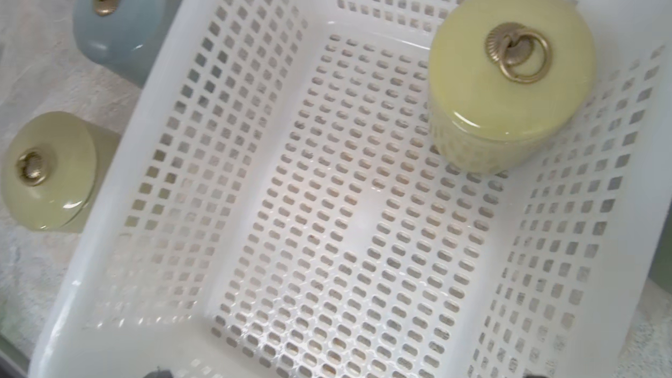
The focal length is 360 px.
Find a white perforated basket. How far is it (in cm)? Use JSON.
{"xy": [347, 288], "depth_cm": 28.0}
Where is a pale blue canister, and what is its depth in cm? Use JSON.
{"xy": [126, 5], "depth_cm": 25.8}
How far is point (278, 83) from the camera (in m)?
0.302
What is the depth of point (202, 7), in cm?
22.5
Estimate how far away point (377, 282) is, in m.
0.275
